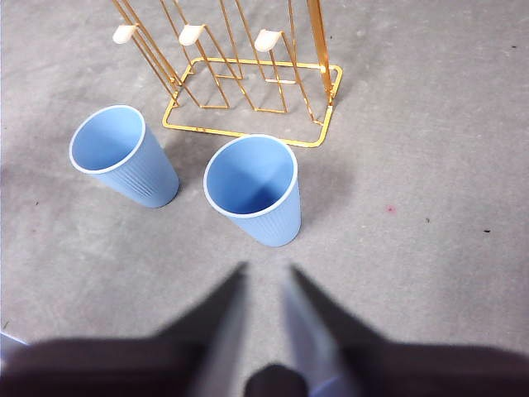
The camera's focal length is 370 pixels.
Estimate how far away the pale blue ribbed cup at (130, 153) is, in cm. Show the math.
Physical size ≈ 7.4 cm
Edges: (111, 188), (146, 126)
Apparent size = √((146 − 111)² + (188 − 126)²) = 71 px
Distance from the camera = focal length × physical size / apparent size = 370 × 7.4 / 71 = 38.6 cm
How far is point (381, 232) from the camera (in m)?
0.38
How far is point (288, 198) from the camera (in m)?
0.31
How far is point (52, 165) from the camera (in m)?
0.53
